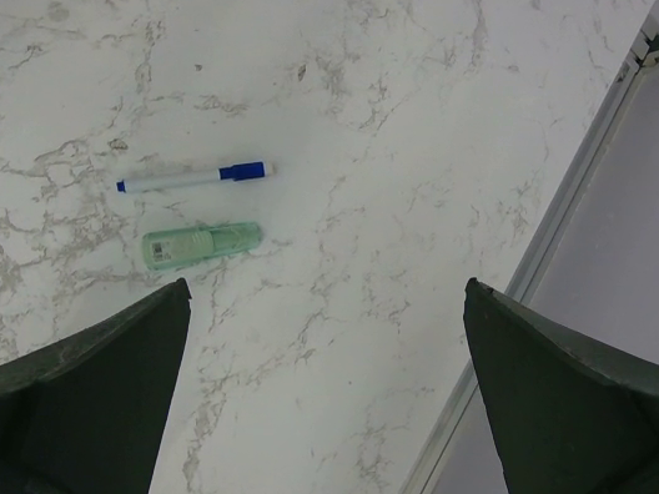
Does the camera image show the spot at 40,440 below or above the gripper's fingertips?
below
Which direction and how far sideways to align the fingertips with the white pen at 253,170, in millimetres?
left: 54
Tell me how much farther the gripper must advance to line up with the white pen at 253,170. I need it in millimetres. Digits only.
189
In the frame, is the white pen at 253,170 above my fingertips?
yes
